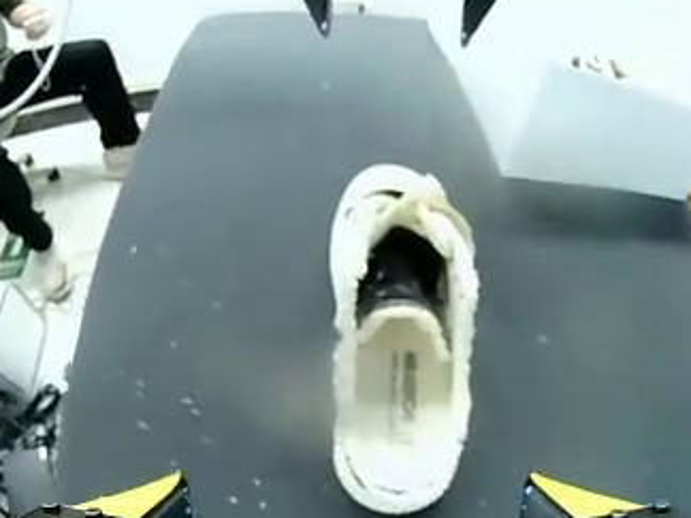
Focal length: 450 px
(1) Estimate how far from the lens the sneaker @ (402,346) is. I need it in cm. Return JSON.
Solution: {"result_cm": 28.8}
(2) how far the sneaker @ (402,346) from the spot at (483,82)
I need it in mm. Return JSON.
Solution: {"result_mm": 350}
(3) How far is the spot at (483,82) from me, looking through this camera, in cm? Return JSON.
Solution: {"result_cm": 48.0}
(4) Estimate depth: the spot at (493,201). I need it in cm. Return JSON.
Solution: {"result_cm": 42.3}
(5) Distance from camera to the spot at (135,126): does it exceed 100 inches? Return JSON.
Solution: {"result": false}
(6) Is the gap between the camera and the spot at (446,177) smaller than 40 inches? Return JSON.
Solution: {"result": true}
